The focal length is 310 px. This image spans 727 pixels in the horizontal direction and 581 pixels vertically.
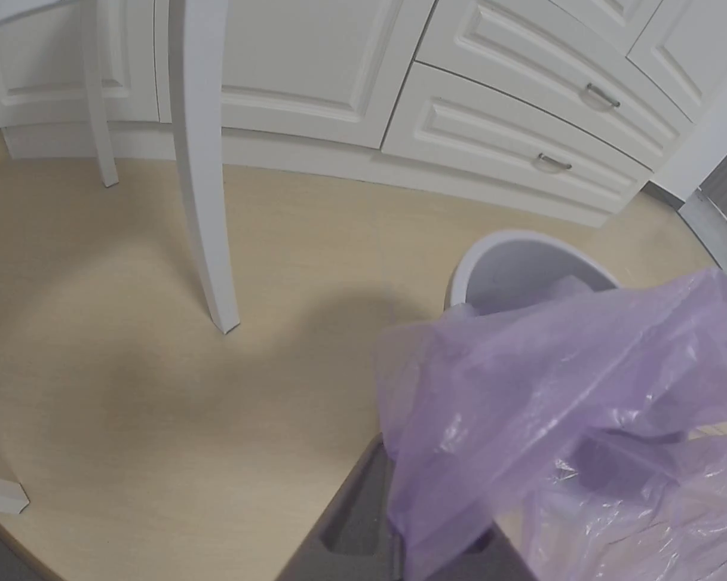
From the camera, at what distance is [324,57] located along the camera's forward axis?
0.40m

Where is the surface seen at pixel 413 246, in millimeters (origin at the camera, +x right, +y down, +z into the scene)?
(88, -79, 543)

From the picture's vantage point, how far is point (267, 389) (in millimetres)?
341

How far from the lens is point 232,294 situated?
324 mm

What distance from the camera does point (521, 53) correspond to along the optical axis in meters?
0.40

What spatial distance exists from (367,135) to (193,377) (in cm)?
47.0

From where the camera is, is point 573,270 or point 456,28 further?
point 456,28

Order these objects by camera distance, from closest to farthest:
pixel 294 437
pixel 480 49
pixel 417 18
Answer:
pixel 294 437 < pixel 417 18 < pixel 480 49

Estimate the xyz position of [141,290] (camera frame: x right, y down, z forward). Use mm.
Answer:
(-292, 2, 365)

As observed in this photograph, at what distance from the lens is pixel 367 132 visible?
520mm

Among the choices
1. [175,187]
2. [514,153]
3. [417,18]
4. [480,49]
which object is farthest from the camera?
[514,153]

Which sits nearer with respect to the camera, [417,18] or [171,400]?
[171,400]

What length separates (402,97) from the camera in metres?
0.47

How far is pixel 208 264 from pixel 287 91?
0.34 m

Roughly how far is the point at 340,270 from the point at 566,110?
0.55 m

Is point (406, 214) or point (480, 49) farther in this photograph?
point (406, 214)

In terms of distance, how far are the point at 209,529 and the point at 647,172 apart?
3.840 ft

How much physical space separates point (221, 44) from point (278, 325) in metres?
0.31

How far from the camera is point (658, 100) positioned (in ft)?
1.43

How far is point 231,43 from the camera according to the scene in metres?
0.36

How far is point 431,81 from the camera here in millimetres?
444

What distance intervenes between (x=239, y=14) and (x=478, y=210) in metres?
0.60

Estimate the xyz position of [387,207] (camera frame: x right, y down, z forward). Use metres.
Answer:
(0.045, -0.162, 0.591)
